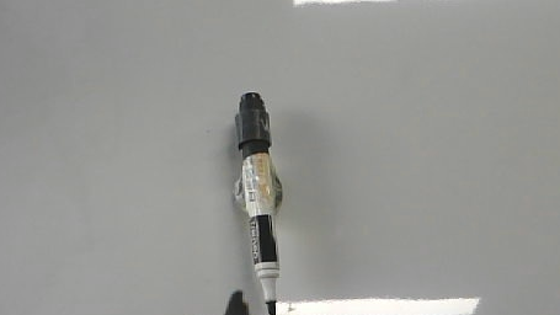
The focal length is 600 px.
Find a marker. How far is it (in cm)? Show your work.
Position in the image: (256, 190)
Opposite edges: (258, 94), (258, 277)
Span in the image = 277 − 94 = 183 px
Real span ≈ 11.3 cm
Distance = focal length × real span ÷ span in the image = 600 × 11.3 ÷ 183 = 37.0 cm
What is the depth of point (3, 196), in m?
0.388
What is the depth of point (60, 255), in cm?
37.9
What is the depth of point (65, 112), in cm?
39.9
